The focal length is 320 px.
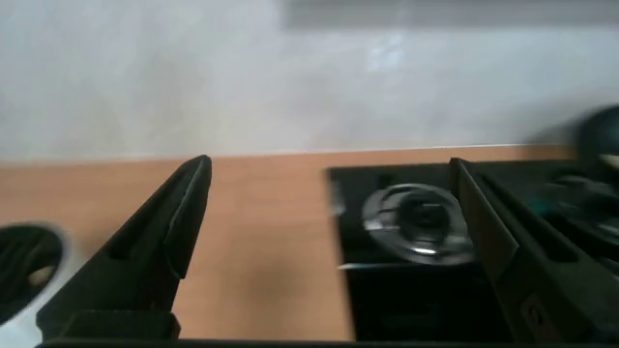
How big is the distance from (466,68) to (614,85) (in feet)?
1.256

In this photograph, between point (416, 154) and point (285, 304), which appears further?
point (416, 154)

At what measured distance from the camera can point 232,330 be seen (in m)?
0.454

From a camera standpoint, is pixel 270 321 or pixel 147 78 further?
pixel 147 78

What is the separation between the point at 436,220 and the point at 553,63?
1.513 feet

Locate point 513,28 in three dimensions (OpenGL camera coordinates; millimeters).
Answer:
(421, 298, -644)

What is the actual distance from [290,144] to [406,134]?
290mm

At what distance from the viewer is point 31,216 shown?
0.665 m

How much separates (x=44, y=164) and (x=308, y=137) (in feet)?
2.109

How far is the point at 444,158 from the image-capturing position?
776 millimetres

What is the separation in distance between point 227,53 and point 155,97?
187 mm

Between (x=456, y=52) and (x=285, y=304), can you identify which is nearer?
(x=285, y=304)

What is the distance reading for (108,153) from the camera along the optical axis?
75.1 cm

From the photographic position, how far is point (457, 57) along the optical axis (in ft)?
2.218

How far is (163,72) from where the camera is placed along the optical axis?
0.641m

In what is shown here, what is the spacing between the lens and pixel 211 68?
644mm

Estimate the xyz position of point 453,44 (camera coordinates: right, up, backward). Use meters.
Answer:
(0.304, 0.269, -0.659)

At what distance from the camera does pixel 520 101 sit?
29.80 inches

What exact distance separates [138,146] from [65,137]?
158 millimetres

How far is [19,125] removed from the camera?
0.688m

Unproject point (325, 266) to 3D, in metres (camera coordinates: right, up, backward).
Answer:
(0.029, -0.161, -0.544)
